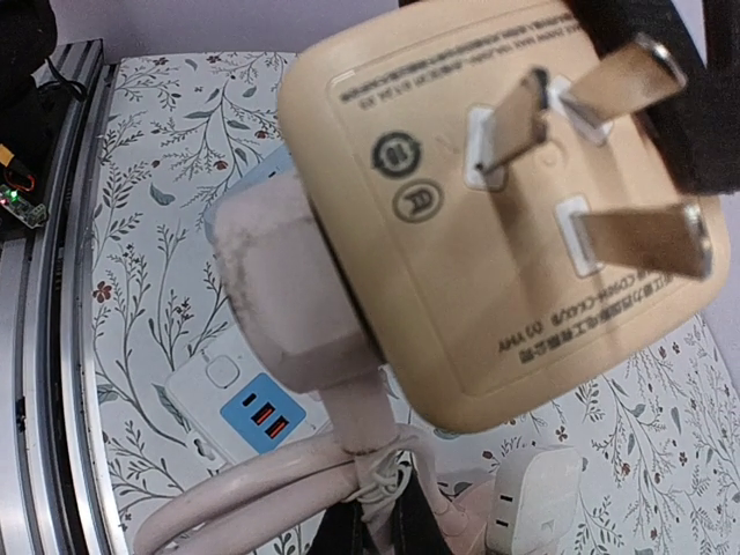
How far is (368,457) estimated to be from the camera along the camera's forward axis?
0.071m

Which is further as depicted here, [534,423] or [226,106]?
[226,106]

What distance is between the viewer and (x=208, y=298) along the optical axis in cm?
24.5

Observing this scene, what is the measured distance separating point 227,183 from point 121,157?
0.331 ft

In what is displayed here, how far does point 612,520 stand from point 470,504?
190mm

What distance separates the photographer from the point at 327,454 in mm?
71

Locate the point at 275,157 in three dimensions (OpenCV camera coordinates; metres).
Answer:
(-0.074, -0.092, 0.292)

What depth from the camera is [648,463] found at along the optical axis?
28.1 cm

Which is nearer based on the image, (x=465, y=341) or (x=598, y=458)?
(x=465, y=341)

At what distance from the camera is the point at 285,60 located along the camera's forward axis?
42.7 centimetres

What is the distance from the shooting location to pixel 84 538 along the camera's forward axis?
5.82 inches

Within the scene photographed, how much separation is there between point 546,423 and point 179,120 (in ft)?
1.356

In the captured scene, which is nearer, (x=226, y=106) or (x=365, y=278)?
(x=365, y=278)

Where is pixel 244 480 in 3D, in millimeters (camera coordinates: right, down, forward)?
(-24, 39, 65)

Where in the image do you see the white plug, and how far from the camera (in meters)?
[289, 278], 0.055 meters

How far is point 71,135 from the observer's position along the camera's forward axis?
278mm

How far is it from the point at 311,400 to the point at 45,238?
0.231 m

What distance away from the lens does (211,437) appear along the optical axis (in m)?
0.177
